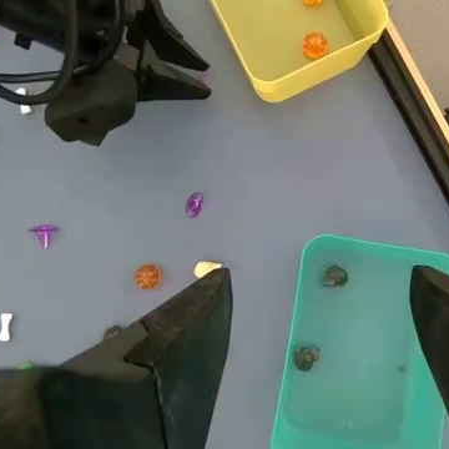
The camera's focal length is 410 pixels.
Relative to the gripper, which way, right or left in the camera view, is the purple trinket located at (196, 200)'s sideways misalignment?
Left

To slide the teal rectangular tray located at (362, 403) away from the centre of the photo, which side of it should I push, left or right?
Left

